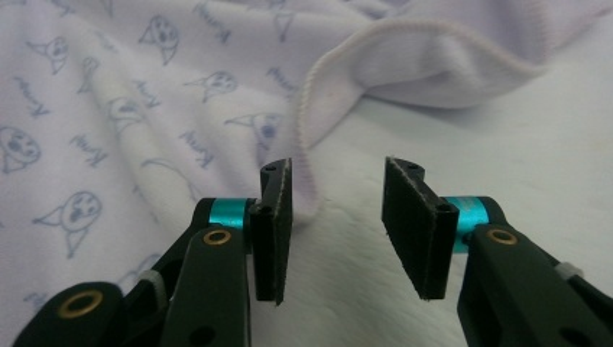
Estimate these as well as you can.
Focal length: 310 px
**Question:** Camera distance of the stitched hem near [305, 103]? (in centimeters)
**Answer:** 13.1

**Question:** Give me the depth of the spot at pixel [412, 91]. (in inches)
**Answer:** 5.8

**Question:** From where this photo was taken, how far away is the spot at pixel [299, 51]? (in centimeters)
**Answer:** 16.4

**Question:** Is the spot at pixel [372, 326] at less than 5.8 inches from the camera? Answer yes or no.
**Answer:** yes

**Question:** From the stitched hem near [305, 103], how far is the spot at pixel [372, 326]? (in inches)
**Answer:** 3.5

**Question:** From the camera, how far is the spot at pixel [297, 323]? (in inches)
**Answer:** 4.2

